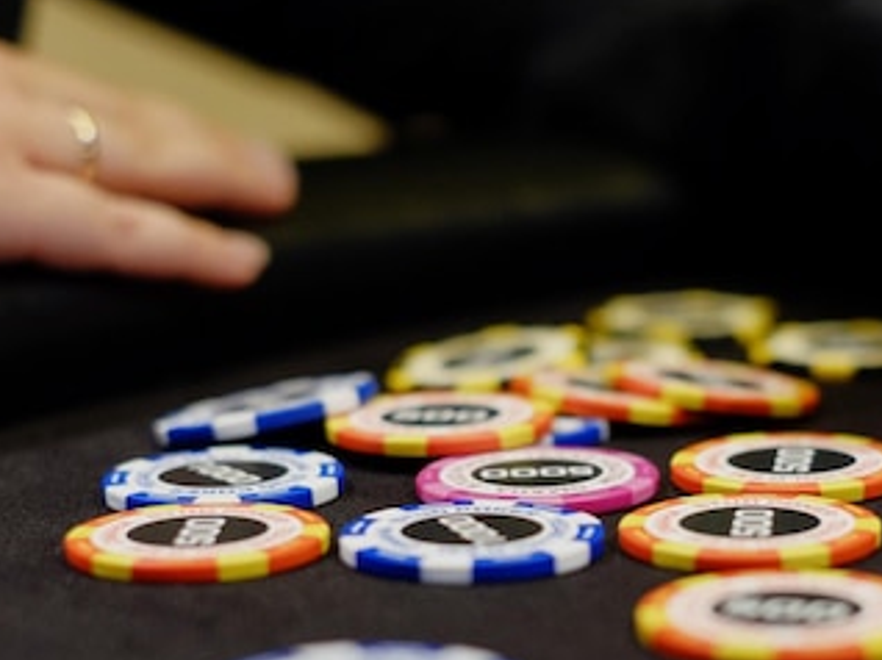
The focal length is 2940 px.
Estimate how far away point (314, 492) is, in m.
0.461
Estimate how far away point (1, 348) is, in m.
0.517
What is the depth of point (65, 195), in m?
0.538
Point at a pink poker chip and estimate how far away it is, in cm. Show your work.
Pixel: (545, 478)
Endpoints: (417, 475), (658, 478)
Span in pixels = sqrt((658 - 417)^2 + (478 - 475)^2) = 241 px
Actual span: about 3.8 cm
Distance from the camera = focal length * actual span / span in pixels = 2940 * 3.8 / 241 = 46.4 cm
